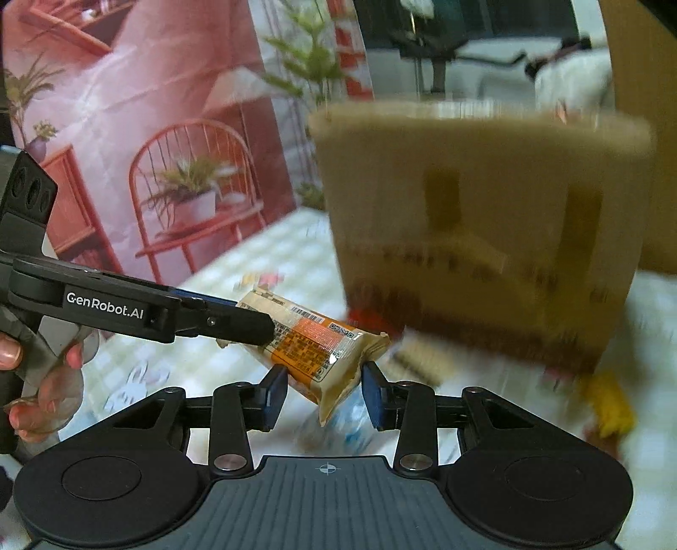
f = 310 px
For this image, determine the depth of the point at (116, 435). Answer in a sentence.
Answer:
The point at (116, 435) sits about 5.8cm away.
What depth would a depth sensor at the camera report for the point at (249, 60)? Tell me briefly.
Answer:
Depth: 76.9cm.
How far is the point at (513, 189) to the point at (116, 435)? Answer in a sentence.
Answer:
The distance is about 25.1cm.
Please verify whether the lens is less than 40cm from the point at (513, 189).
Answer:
yes
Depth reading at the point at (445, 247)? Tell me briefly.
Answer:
About 25.5cm from the camera.
